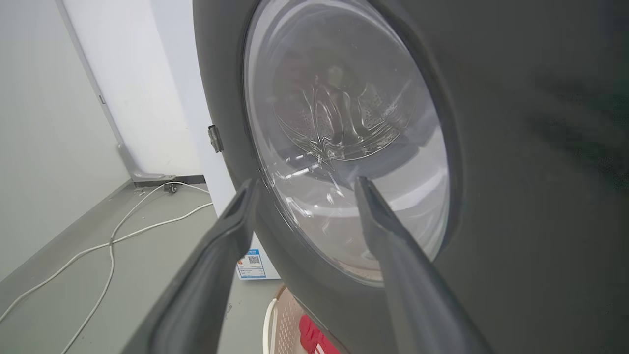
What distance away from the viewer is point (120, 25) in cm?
85.5

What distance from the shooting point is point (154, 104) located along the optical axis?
3.283 ft

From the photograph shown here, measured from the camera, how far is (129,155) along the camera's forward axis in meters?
1.12

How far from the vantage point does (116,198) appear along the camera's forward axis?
1.14 m

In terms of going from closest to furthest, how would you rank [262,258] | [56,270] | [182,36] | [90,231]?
[182,36], [262,258], [56,270], [90,231]

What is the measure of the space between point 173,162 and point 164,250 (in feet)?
1.54

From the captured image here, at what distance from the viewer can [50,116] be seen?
31.81 inches

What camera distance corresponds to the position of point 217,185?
0.49 meters

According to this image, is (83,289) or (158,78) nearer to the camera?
(83,289)

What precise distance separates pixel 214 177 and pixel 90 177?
862 millimetres

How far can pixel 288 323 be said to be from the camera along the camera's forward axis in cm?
48.5

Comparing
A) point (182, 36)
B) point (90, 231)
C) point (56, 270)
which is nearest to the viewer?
point (182, 36)

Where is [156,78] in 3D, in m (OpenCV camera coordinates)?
(-0.631, -0.369, 0.949)

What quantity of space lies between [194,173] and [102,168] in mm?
370

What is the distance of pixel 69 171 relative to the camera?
2.873 feet

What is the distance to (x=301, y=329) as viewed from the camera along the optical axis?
1.650ft

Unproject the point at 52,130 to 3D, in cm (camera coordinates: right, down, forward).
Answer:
(-93.6, -14.3, 81.4)

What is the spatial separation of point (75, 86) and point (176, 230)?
693mm

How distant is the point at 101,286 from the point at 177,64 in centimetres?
74.9

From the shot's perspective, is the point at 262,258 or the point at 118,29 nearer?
the point at 262,258

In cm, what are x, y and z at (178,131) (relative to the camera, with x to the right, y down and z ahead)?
(-59.5, -17.4, 105.7)

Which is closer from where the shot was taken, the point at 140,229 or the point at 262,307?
the point at 262,307

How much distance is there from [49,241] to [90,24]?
2.676ft
